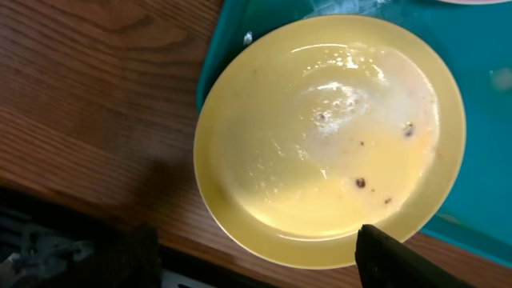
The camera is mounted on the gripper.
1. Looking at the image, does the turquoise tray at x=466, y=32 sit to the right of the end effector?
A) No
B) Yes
B)
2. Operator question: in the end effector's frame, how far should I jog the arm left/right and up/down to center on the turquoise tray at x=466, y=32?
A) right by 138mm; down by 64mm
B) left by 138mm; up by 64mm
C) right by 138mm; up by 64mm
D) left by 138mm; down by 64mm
C)
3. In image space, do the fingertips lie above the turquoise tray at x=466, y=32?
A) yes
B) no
B)
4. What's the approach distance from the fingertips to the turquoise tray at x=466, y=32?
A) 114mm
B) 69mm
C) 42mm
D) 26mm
A)
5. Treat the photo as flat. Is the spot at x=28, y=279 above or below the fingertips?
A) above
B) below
B)
